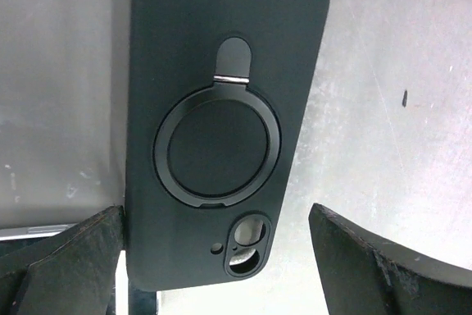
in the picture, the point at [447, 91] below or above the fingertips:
above
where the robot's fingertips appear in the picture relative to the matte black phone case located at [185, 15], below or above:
below
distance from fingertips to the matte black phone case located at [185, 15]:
8.4 centimetres
